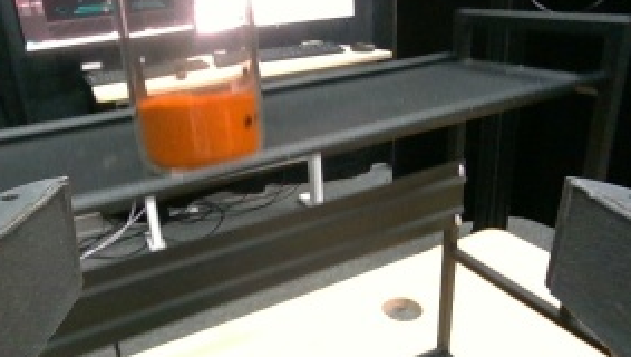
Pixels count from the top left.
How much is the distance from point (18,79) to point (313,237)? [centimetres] 214.3 centimetres.
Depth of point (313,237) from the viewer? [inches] 13.6 inches.
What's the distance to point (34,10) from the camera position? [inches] 69.4 inches.
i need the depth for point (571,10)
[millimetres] 1358 millimetres.
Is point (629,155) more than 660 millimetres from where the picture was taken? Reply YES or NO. YES.
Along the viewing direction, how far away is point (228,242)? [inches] 12.3 inches.
